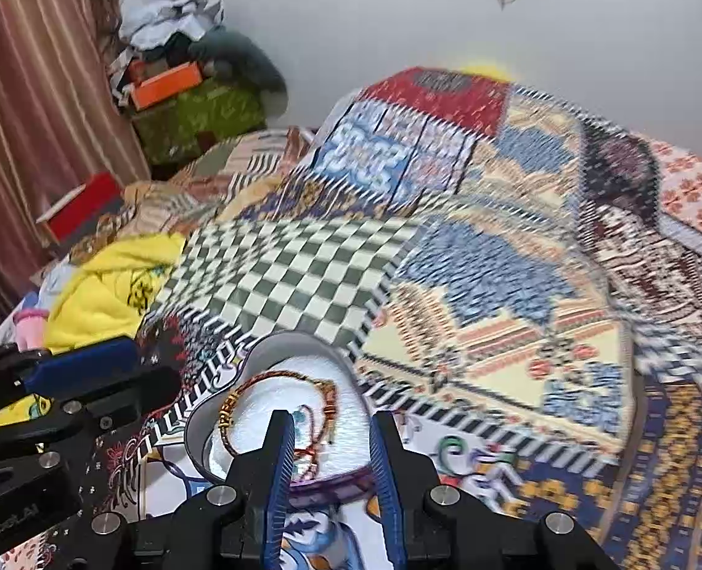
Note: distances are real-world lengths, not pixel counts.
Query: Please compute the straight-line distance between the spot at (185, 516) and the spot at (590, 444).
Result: It comes to 19.2 cm.
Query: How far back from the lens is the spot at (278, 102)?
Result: Looks like 163.5 cm.
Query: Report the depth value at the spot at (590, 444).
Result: It's 15.9 cm away.
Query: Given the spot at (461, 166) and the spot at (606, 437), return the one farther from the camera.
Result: The spot at (461, 166), by depth.
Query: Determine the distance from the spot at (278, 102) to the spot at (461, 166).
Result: Approximately 139.3 cm.
